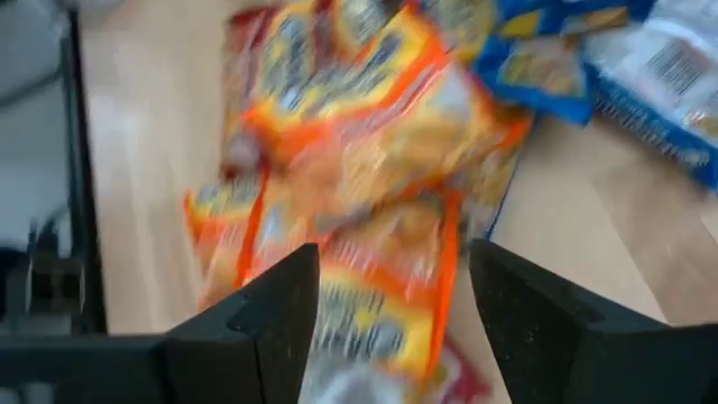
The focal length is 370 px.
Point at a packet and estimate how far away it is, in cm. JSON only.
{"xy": [387, 276], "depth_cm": 21.7}
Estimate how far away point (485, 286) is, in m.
0.10
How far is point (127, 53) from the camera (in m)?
0.41
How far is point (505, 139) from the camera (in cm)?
21.0
